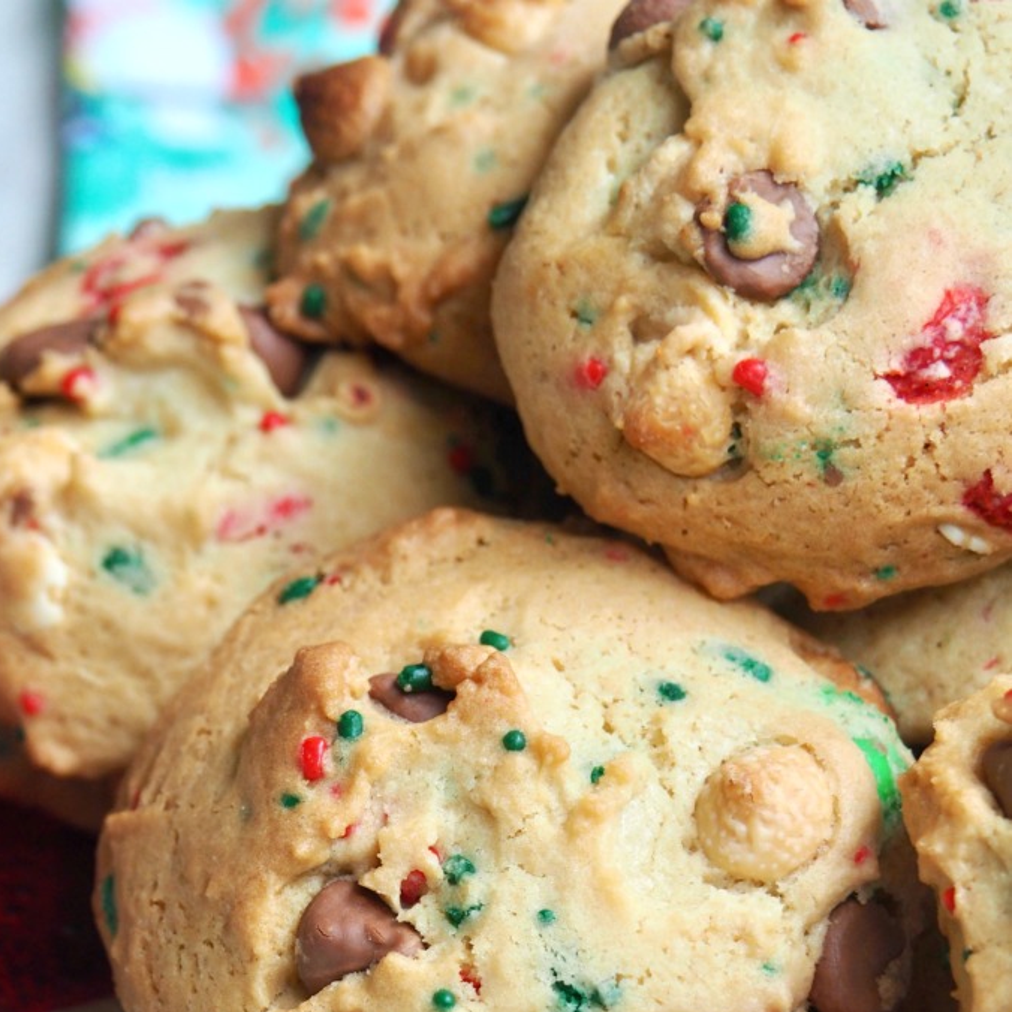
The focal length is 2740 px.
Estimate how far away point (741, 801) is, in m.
0.209
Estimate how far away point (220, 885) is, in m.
0.219
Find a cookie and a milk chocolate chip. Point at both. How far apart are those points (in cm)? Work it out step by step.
Cookie: pixel (509, 882), depth ≈ 21.1 cm
Milk chocolate chip: pixel (855, 966), depth ≈ 21.2 cm
Offset in the image plane ≈ 2.8 cm
Depth offset = 21.2 - 21.1 = 0.1 cm
Total distance = √(offset in the image plane² + depth offset²) = √(2.8² + 0.1²) = 2.8 cm
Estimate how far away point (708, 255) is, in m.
0.216
